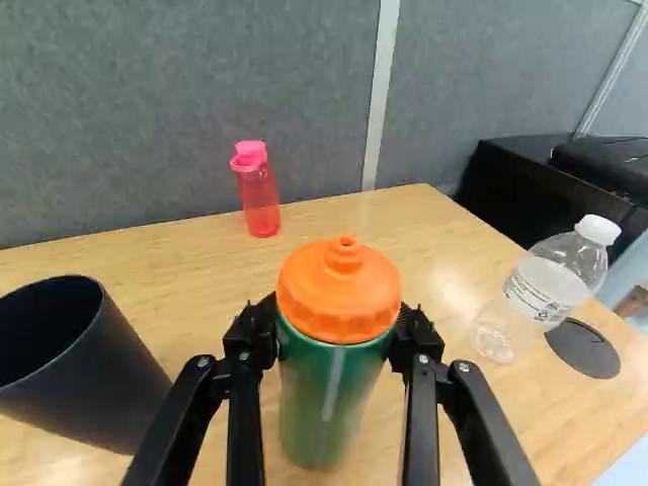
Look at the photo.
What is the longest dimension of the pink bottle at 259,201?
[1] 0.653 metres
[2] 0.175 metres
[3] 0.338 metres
[2] 0.175 metres

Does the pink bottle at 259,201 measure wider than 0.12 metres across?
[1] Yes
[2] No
[2] No

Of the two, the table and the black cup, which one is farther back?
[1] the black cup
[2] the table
[2] the table

